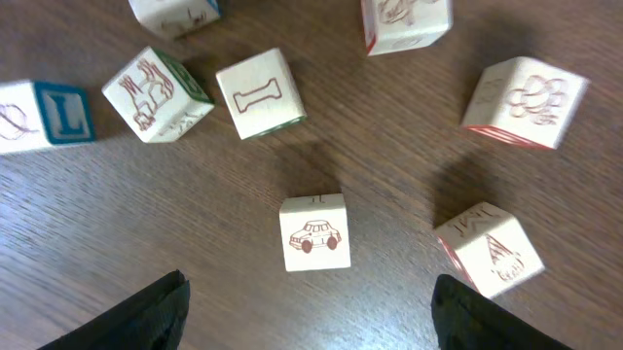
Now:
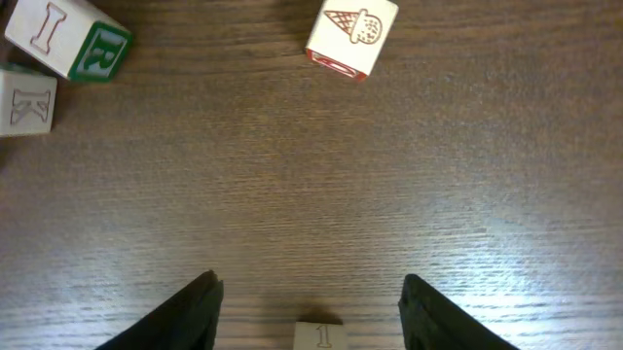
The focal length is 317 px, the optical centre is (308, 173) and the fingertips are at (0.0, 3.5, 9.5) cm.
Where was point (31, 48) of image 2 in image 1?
[230, 98]
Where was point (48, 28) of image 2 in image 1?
[257, 95]
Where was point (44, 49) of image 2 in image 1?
[240, 107]
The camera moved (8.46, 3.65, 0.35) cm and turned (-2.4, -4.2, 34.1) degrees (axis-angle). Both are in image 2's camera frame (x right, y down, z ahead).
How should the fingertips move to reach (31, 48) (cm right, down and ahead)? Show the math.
Same point in image 1: (230, 98)
Lens distortion: small
Corrected for the turn = (230, 98) rotated by (2.4, 4.2, -34.1) degrees = (221, 136)
Shift in x = 221 - 31 = 190 px
Pixels from centre = 221 - 308 = -87 px
Depth = (focal length · move right - pixels from centre · move ahead) / shift = (317 · 8.46 - (-87) · 0.35) / 190 = (2681.82 - (-30.45)) / 190 = 2712.27 / 190 = 14.3 cm
Right of the camera ≈ -12.7 cm
Down from the camera ≈ -5.8 cm
Offset = (right, down, depth) - fingertips = (-12.7, -5.8, 14.3) - (0.0, 3.5, 9.5) = (-12.7, -9.3, 4.8) cm
If I closed now, would that point be between the fingertips? no
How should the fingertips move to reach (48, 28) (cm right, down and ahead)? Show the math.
Same point in image 1: (257, 95)
Lens distortion: small
Corrected for the turn = (257, 95) rotated by (2.4, 4.2, -34.1) degrees = (240, 118)
Shift in x = 240 - 48 = 192 px
Pixels from centre = 240 - 308 = -68 px
Depth = (focal length · move right - pixels from centre · move ahead) / shift = (317 · 8.46 - (-68) · 0.35) / 192 = (2681.82 - (-23.8)) / 192 = 2705.62 / 192 = 14.1 cm
Right of the camera ≈ -11.7 cm
Down from the camera ≈ -6.6 cm
Offset = (right, down, depth) - fingertips = (-11.7, -6.6, 14.1) - (0.0, 3.5, 9.5) = (-11.7, -10.1, 4.6) cm
If I closed now, would that point be between the fingertips? no
